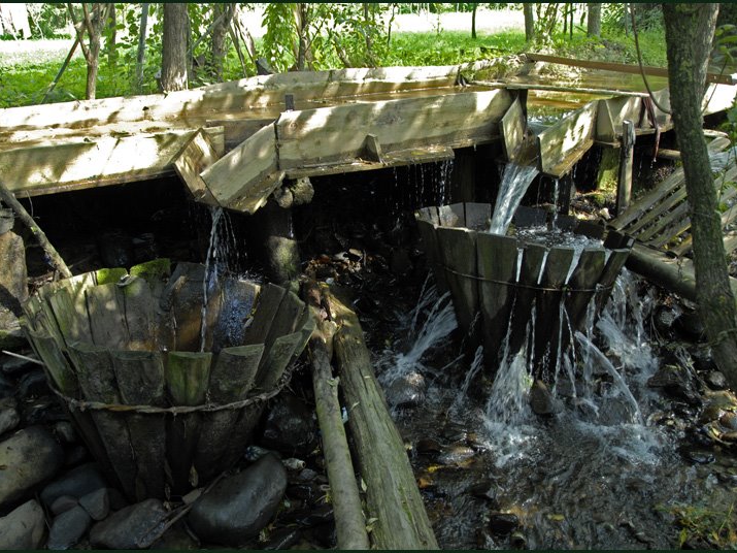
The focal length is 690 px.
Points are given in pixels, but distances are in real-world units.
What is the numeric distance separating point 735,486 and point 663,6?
3322mm

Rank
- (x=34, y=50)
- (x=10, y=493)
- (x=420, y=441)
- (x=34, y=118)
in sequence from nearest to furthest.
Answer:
(x=10, y=493)
(x=420, y=441)
(x=34, y=118)
(x=34, y=50)

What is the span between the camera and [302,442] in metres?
5.05

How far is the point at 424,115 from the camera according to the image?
6842 millimetres

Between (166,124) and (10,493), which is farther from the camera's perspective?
(166,124)

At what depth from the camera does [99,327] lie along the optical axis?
5191 millimetres

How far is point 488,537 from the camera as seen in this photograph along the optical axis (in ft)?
14.5

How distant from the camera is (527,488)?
487cm

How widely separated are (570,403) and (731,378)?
2.33 meters

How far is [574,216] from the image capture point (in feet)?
25.1

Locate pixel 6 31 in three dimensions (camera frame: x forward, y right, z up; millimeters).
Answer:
(19635, -10313, 6978)

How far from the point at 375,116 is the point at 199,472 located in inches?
144

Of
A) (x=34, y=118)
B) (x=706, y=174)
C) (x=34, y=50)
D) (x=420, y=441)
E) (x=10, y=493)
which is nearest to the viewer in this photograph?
(x=706, y=174)

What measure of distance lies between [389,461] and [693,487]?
2.27 metres

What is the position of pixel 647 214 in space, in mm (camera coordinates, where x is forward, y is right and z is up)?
(7365, 2959, 661)

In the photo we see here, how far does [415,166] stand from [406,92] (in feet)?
7.20

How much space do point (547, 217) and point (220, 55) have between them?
5916 mm

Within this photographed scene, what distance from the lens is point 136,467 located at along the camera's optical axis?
4.33 m

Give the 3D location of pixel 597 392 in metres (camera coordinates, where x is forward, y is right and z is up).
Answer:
(5.99, 1.97, -1.00)

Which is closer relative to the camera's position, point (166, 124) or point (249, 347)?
point (249, 347)

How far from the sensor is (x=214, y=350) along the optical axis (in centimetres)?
565

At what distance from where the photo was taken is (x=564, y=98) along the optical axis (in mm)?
10608

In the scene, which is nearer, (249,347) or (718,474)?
(249,347)
